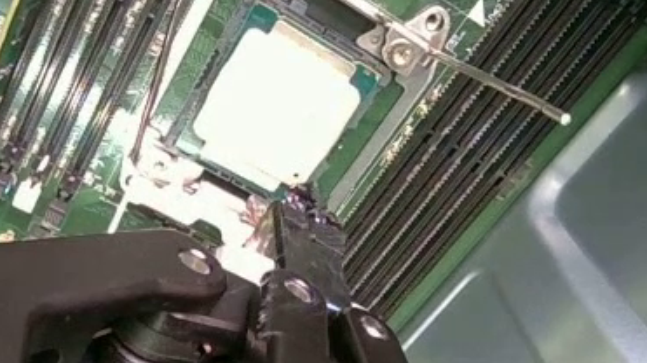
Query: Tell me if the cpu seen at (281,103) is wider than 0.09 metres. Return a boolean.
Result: False
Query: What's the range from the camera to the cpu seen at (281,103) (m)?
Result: About 0.214 metres.
